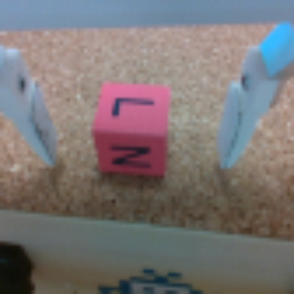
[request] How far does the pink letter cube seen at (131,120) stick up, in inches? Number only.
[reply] 1.4
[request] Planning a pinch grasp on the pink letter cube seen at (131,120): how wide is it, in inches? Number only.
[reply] 1.3
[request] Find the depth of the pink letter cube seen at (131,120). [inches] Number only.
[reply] 6.9
